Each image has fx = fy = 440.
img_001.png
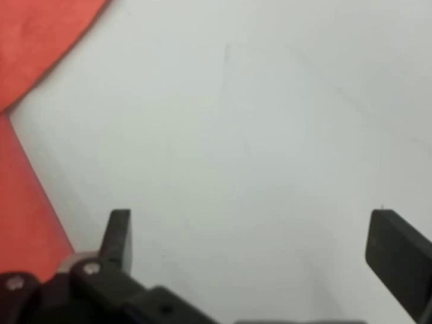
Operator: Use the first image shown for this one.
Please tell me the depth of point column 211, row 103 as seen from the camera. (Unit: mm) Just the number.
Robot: 294
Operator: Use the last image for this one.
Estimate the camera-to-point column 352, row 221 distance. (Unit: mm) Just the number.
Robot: 324
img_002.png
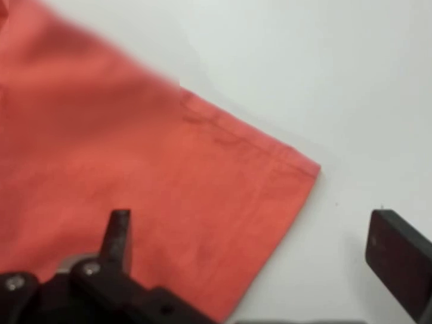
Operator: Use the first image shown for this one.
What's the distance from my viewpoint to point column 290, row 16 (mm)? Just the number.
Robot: 282
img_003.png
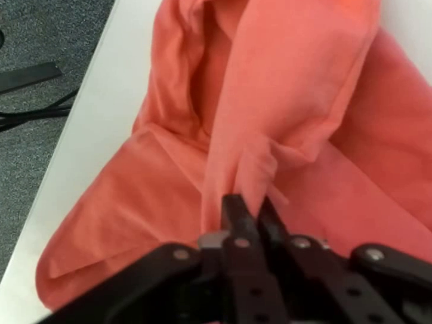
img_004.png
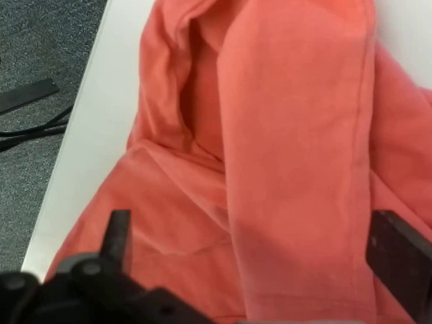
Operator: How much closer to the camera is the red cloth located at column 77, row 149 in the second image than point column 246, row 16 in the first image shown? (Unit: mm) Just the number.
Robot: 75
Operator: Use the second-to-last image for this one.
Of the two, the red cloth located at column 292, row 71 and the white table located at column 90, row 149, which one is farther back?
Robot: white table
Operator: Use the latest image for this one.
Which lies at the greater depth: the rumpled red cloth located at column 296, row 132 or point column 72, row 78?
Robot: point column 72, row 78
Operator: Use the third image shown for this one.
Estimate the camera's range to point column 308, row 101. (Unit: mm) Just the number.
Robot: 182
